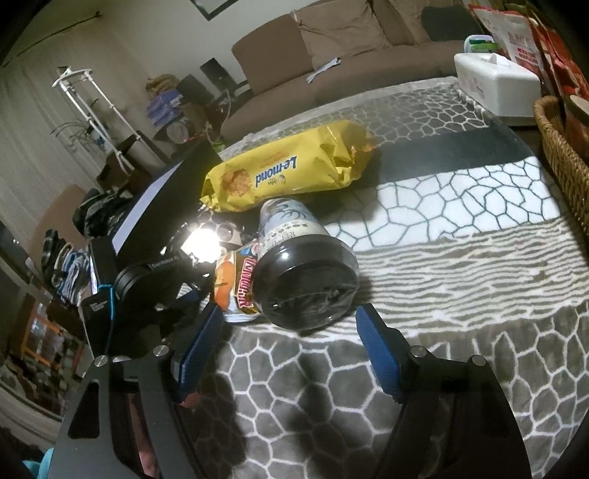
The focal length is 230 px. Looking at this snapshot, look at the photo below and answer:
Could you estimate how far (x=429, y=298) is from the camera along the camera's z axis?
15.0 cm

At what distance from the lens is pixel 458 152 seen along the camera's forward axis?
21.7cm

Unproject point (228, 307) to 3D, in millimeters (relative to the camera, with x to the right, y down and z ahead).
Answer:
(-59, 61, 206)

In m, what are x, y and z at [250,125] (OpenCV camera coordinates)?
(-0.221, -0.661, 1.129)

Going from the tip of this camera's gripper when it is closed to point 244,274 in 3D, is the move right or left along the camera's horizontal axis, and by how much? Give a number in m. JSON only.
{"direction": "left", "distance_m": 0.044}

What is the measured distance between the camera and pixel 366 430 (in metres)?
0.111

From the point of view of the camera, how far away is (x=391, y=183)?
0.811ft

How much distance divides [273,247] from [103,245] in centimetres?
17.5

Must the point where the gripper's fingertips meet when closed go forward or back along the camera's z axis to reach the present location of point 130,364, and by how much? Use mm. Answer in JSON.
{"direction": "back", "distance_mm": 64}

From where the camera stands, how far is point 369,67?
747 mm

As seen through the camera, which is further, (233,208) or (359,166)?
(233,208)

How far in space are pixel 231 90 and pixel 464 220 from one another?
5.531ft

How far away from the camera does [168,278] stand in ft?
0.579

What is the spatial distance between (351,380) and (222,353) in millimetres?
140

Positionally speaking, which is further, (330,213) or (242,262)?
(330,213)

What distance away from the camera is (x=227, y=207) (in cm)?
29.1

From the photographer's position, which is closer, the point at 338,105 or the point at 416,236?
the point at 416,236

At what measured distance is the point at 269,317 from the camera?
0.158 meters

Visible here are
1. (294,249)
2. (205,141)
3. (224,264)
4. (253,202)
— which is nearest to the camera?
(294,249)

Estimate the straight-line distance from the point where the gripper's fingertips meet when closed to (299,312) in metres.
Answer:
0.035

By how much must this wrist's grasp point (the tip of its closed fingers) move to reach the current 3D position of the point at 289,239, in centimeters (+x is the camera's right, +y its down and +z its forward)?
(-0.2, -3.9, 2.0)

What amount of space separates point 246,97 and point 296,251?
1745 millimetres

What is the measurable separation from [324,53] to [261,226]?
144.7cm

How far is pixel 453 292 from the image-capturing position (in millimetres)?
141

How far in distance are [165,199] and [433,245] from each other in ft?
1.235

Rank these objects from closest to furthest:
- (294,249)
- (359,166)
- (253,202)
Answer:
1. (294,249)
2. (359,166)
3. (253,202)

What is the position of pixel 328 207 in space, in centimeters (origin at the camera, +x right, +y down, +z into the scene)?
(4.8, -4.4, 27.6)
